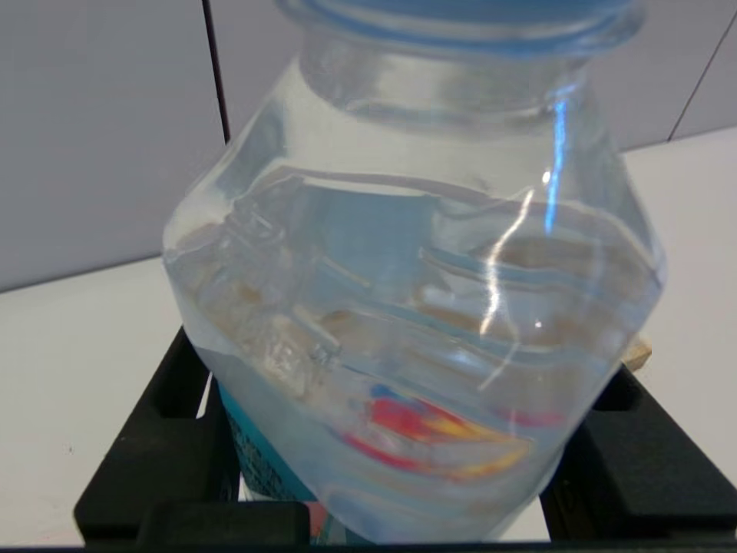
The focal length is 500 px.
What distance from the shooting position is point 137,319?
305 mm

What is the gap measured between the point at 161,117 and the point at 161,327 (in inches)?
4.98

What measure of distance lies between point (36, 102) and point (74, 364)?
0.479 ft

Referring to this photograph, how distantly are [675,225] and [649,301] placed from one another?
127 millimetres

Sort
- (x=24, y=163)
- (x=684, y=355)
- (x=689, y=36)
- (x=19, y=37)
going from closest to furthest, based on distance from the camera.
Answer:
1. (x=19, y=37)
2. (x=24, y=163)
3. (x=684, y=355)
4. (x=689, y=36)

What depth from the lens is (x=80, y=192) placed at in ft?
0.96

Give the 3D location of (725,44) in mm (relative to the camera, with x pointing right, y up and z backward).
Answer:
(294, 191, -427)

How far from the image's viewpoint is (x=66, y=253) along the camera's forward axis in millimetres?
317

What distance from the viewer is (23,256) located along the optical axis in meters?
0.31

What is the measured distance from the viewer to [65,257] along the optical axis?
319mm

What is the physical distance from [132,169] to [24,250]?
3.54 inches

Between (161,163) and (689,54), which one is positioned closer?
(161,163)

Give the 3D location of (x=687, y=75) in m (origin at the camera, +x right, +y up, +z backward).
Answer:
(0.269, 0.170, -0.434)

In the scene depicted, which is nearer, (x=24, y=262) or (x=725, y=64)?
(x=24, y=262)

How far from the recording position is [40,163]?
0.27 m

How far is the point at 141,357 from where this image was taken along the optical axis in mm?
284

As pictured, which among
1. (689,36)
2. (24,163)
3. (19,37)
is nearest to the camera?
(19,37)

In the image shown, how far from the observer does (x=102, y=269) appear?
336 millimetres

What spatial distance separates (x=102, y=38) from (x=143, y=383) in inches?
7.24

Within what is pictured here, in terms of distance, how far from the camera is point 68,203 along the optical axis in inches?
11.59

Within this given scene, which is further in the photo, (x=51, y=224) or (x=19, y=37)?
(x=51, y=224)

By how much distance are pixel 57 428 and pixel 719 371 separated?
37.5cm

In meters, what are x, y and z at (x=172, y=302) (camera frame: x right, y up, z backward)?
(-0.129, -0.017, -0.317)
